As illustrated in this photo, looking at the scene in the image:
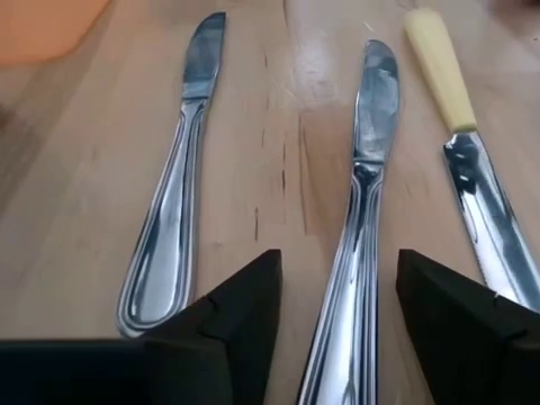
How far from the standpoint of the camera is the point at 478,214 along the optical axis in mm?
113

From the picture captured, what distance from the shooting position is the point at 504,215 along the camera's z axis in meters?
0.111

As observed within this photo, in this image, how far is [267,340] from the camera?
0.085m

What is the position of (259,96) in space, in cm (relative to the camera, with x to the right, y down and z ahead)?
(-0.4, -4.8, 16.5)

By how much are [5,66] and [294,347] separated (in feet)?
0.667

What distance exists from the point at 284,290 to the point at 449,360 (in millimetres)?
49

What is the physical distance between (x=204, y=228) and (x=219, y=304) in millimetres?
56

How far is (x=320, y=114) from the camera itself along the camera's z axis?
153 millimetres

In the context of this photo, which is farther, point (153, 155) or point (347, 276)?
point (153, 155)

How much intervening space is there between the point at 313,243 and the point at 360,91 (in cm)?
7.4

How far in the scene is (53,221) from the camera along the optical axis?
0.438 feet

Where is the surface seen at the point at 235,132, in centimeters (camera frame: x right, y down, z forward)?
(-1.4, -2.9, 15.3)

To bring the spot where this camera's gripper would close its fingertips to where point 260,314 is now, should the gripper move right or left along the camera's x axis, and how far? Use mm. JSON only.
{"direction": "left", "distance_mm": 24}

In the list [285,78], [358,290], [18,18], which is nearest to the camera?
[358,290]

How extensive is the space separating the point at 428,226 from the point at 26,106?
0.181 metres

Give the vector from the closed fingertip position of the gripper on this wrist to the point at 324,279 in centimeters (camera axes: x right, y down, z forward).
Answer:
(-0.5, 0.3, 0.0)

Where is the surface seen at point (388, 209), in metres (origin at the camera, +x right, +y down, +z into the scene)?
(0.040, 0.002, 0.120)

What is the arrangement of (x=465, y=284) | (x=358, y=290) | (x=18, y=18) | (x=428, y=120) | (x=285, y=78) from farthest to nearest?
(x=18, y=18) > (x=285, y=78) > (x=428, y=120) > (x=358, y=290) > (x=465, y=284)

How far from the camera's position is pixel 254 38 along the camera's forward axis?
0.643ft

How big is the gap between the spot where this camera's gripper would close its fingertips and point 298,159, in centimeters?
4.9

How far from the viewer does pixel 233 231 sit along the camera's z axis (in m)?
0.123

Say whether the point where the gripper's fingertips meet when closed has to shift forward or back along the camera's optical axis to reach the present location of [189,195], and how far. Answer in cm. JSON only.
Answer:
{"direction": "forward", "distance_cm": 2.2}

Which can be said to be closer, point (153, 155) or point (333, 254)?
point (333, 254)

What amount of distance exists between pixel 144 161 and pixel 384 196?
0.092m

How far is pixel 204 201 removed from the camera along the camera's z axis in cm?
13.2

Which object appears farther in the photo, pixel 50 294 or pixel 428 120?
pixel 428 120

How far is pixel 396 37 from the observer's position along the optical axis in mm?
183
